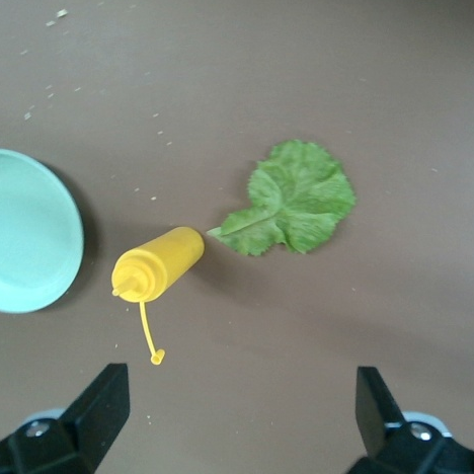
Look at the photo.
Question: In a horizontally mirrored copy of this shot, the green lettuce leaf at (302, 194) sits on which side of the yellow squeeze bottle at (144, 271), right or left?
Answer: left

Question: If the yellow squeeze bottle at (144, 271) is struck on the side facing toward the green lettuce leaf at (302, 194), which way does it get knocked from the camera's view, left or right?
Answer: left

